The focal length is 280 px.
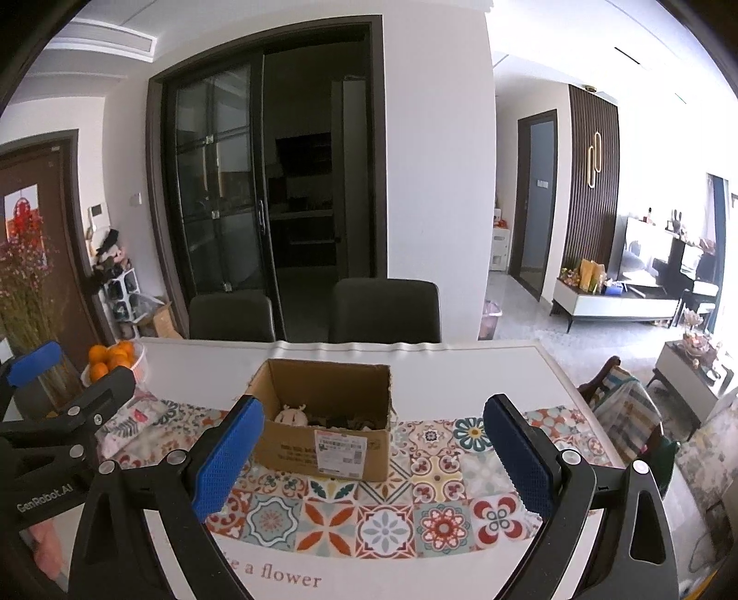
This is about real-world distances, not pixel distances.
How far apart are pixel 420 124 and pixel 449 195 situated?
1.385ft

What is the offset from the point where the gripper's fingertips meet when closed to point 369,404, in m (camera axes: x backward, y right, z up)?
(-0.412, -0.008, -0.132)

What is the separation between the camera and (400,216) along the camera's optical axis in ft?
4.836

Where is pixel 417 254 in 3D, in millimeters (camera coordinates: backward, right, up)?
(-1576, 253, 360)

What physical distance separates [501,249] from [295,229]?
2775 millimetres

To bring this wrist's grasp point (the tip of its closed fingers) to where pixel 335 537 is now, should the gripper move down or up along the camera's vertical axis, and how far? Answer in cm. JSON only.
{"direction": "down", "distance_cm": 30.7}

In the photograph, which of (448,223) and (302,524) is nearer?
(302,524)

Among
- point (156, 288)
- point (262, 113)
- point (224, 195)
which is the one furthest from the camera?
point (156, 288)

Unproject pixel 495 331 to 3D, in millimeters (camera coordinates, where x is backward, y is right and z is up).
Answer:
(-2148, 984, -106)

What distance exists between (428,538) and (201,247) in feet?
6.729

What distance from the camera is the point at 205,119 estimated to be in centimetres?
126.2

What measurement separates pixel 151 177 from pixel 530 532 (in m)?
2.411

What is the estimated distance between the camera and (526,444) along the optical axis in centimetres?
7.8

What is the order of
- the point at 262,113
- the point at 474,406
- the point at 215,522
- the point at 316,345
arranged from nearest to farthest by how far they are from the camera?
the point at 215,522 < the point at 474,406 < the point at 316,345 < the point at 262,113

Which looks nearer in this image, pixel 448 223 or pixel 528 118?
pixel 448 223

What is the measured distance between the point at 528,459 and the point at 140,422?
75.3 cm

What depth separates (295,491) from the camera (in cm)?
42.1

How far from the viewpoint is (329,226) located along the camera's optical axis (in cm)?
344.7

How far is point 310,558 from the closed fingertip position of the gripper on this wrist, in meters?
0.386

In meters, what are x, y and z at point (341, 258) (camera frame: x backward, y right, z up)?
(-1.876, -0.211, 0.401)

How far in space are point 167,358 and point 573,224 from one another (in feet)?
10.225

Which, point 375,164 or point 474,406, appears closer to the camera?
point 474,406

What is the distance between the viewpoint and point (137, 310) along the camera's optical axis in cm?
158.3

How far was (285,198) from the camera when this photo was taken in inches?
130.13

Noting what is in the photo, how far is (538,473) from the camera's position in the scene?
0.067 meters

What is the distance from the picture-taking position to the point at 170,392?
24.64 inches

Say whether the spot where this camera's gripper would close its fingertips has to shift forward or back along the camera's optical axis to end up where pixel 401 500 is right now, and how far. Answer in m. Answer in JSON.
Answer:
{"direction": "forward", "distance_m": 0.278}
